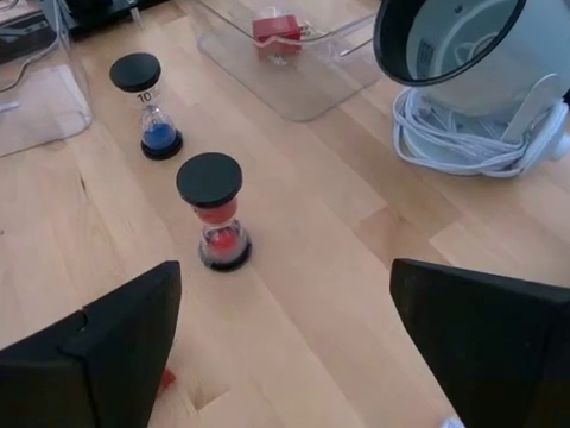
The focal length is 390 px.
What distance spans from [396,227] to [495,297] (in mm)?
290

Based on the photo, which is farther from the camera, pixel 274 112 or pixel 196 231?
pixel 274 112

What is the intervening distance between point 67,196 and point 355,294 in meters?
0.300

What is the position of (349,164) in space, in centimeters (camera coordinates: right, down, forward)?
(6.5, -5.0, 40.1)

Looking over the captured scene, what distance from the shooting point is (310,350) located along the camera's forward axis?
29.8 cm

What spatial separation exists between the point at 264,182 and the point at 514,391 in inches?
13.10

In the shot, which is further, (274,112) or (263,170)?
(274,112)

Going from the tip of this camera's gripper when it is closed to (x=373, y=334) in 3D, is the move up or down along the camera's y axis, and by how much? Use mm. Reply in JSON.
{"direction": "down", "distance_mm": 75}

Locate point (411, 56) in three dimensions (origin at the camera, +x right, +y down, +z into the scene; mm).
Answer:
(108, -136, 341)

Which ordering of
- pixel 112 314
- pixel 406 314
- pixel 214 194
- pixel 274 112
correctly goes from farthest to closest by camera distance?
pixel 274 112 > pixel 214 194 > pixel 406 314 > pixel 112 314

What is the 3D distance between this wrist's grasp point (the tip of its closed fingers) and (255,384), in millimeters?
205

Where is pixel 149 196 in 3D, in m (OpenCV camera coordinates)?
(-0.137, -0.017, 0.380)

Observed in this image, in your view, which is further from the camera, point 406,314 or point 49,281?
point 49,281

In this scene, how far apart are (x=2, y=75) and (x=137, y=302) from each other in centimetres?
58.3

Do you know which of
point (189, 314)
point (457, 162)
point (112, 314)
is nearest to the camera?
point (112, 314)

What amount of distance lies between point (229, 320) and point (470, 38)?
33.2cm

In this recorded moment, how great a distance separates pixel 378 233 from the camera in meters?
0.355

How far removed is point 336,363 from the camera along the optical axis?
0.292 meters

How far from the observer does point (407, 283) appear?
3.97 inches

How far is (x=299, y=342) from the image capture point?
0.986 feet

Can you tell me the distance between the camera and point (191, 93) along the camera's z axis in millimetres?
468

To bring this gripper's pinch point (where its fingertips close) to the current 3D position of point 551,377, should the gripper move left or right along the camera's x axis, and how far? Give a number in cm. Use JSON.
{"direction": "right", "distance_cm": 3.8}

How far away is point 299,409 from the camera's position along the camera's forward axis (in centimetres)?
27.5

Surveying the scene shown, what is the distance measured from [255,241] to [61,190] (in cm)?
21.6

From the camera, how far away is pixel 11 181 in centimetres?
39.3

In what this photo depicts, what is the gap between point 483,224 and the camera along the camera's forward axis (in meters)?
0.359

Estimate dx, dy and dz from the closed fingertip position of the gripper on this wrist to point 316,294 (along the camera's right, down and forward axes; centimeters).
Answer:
(2.3, 4.8, 21.3)
